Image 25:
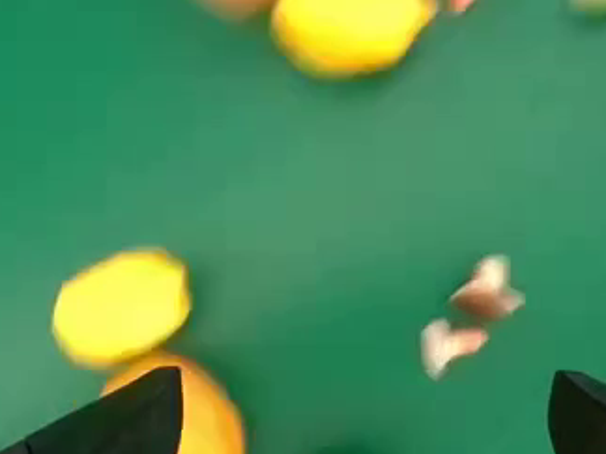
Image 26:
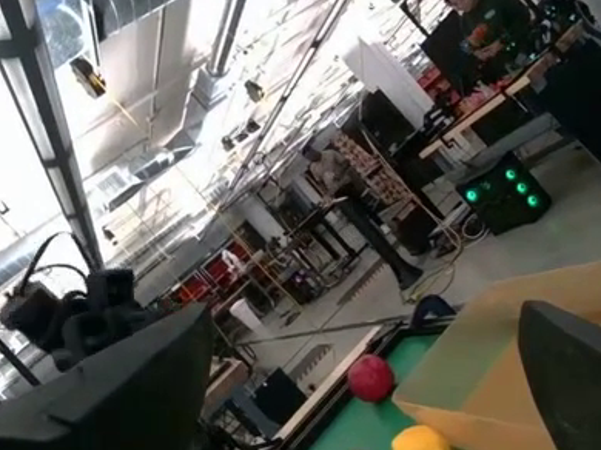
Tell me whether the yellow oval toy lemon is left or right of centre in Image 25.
Left

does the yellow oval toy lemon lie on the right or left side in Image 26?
Right

